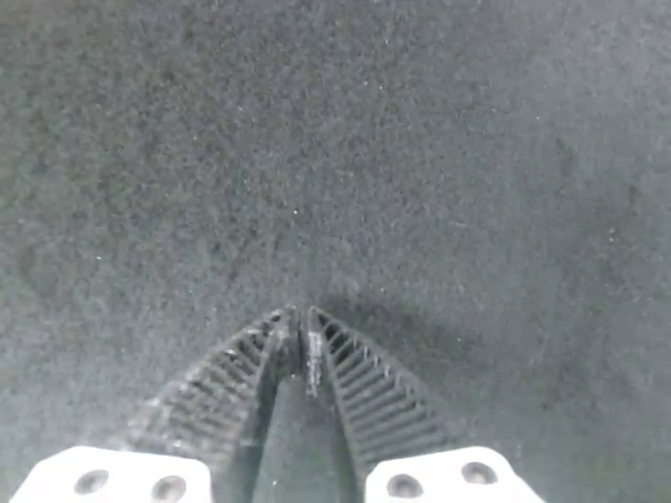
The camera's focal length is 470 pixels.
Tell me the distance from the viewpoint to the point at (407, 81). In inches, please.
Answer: approx. 5.5 inches
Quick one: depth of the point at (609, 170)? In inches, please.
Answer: approx. 5.6 inches
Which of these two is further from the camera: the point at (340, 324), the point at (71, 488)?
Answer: the point at (340, 324)
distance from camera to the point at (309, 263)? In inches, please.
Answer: approx. 5.3 inches
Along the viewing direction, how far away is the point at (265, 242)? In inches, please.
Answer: approx. 5.3 inches
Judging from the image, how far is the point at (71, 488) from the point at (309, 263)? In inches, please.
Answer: approx. 3.1 inches
